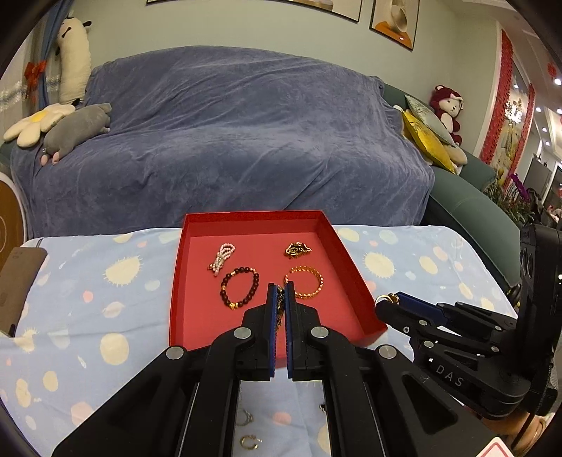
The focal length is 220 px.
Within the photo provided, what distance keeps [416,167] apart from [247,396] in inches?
48.92

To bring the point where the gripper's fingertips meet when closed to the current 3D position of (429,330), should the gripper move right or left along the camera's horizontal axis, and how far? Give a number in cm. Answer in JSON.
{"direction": "right", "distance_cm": 9.8}

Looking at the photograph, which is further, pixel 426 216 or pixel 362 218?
pixel 426 216

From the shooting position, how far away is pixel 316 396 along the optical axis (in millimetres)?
195

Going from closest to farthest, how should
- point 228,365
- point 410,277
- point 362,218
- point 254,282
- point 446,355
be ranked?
point 228,365 → point 446,355 → point 254,282 → point 410,277 → point 362,218

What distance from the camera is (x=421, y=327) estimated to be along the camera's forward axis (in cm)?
11.6

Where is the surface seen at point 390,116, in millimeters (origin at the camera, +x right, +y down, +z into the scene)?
(747, -825, 1198)

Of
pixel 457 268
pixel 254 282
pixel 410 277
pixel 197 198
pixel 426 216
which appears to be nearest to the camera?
pixel 254 282

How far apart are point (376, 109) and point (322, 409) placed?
61.35 inches

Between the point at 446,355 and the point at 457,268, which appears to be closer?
the point at 446,355

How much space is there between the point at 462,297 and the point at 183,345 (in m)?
0.514

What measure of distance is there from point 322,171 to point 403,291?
60.6 centimetres

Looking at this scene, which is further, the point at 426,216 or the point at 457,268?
the point at 426,216

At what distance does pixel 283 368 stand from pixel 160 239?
0.934ft

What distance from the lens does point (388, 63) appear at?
1.187 m

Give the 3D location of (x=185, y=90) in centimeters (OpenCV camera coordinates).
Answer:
(-49.1, -74.2, 84.5)

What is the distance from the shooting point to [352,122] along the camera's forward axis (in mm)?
1093

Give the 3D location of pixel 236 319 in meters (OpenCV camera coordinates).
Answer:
(-0.058, 0.105, 0.259)

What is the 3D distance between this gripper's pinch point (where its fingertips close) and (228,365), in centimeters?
7.2

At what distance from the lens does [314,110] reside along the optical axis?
41.95 inches

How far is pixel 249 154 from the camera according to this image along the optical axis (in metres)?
0.739

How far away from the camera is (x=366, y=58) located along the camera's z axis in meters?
1.152

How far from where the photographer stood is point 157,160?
649 mm

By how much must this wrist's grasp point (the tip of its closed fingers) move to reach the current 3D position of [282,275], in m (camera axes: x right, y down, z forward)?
(0.000, 0.024, 0.196)

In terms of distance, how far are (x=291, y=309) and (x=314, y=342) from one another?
1.02 inches

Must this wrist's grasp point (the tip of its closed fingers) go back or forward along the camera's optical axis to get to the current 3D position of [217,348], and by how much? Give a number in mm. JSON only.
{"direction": "back", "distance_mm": 62}

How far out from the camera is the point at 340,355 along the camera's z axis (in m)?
0.065
